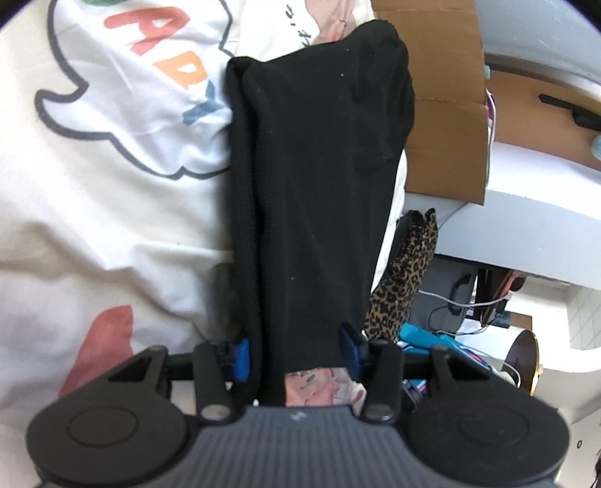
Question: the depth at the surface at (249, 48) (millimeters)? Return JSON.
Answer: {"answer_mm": 138}

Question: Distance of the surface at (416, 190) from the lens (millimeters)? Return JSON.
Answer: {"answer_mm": 550}

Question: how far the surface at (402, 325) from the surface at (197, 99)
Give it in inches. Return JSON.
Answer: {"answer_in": 22.1}

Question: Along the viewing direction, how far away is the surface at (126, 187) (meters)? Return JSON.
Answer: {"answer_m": 0.092}

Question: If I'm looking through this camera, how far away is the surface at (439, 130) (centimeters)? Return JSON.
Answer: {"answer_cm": 43.6}

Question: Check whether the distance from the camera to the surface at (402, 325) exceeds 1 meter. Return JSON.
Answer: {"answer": false}

